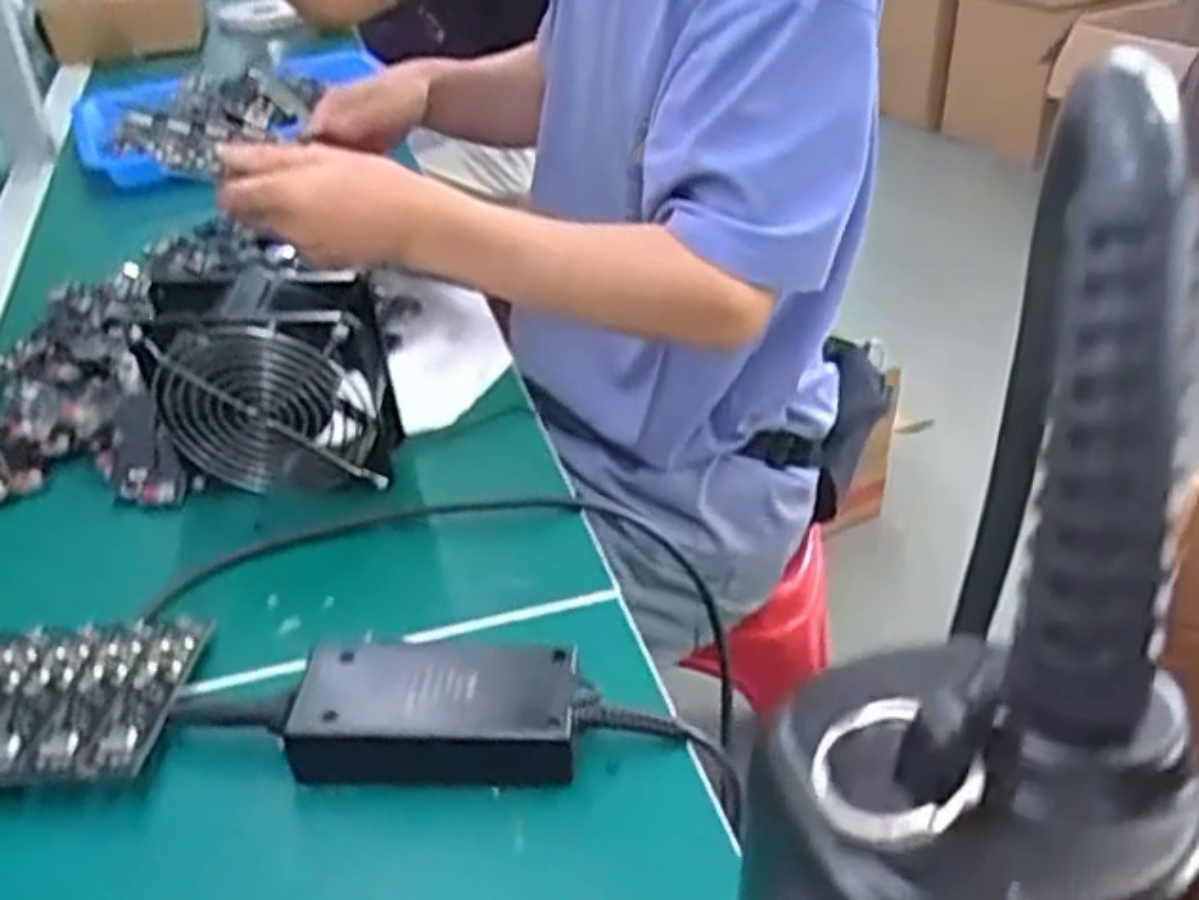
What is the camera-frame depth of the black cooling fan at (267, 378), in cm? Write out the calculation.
Edges: (142, 375), (390, 377)
Real span across the line of sight ≈ 13.4 cm
Span in pixels = √((390 - 142)² + (377 - 375)²) = 248 px
Focal length ≈ 1110 px
Distance from the camera = focal length × real span / span in pixels = 1110 × 13.4 / 248 = 60.0 cm
